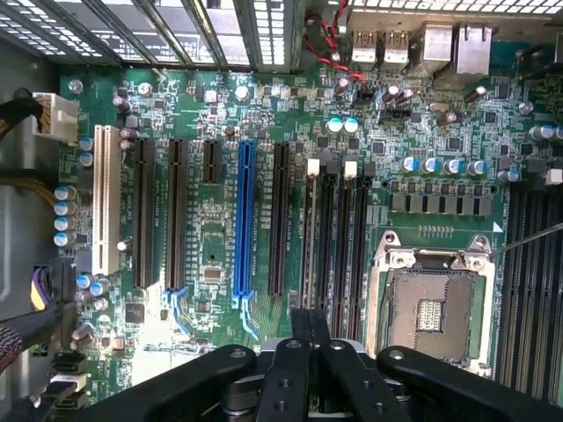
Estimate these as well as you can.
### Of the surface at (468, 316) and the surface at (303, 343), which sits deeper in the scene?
The surface at (468, 316) sits farther back.

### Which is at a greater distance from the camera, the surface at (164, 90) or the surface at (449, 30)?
The surface at (164, 90) lies farther out.

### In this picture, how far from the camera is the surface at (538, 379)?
Roughly 8.4 inches from the viewpoint.

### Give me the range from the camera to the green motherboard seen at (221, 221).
Estimated at 8.3 inches.

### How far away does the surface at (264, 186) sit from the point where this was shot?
8.3 inches.

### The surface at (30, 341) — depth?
Estimated at 5.9 inches.

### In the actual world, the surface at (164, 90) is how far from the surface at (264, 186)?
Best guess: 3.3 inches.

